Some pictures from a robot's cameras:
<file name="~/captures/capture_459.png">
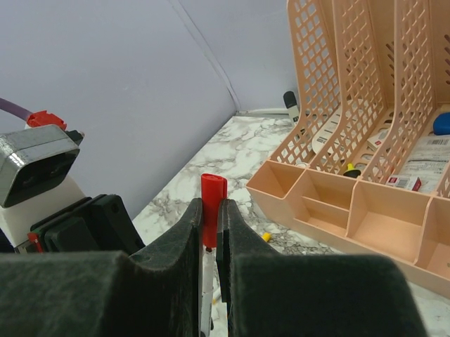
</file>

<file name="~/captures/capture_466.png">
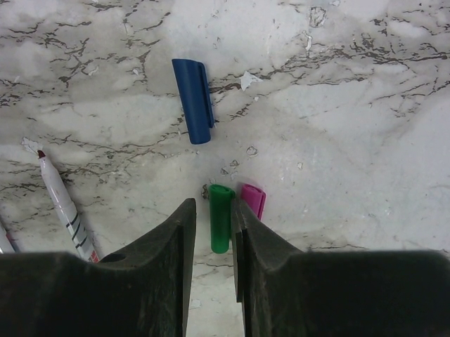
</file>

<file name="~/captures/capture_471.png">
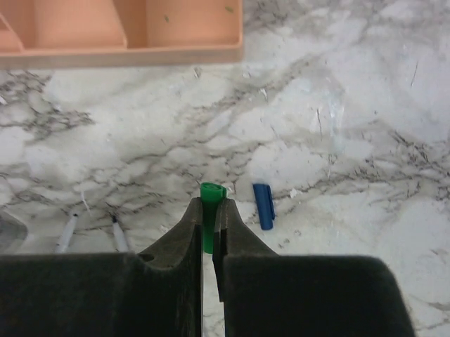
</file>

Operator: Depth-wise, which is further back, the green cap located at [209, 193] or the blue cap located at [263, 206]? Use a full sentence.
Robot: Depth comparison of the green cap located at [209, 193] and the blue cap located at [263, 206]: the farther is the blue cap.
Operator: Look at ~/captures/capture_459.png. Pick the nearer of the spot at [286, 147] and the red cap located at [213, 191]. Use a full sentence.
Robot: Looking at the spot at [286, 147] and the red cap located at [213, 191], the camera sits closer to the red cap located at [213, 191].
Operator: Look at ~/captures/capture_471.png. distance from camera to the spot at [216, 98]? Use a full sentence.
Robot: The camera is separated from the spot at [216, 98] by 9.3 in.
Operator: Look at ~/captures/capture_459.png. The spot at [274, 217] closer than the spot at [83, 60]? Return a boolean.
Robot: True
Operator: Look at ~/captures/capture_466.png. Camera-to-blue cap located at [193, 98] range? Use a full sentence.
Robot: The image puts the blue cap located at [193, 98] at a depth of 5.2 in.
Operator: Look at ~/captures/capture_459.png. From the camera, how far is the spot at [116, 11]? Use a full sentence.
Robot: As far as I can tell, the spot at [116, 11] is 25.1 in from the camera.
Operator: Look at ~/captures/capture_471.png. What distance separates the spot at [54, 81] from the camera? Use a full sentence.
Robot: Along the camera's viewing axis, the spot at [54, 81] is 9.7 in out.
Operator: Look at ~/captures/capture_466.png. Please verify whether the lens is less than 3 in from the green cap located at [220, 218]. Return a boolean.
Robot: False
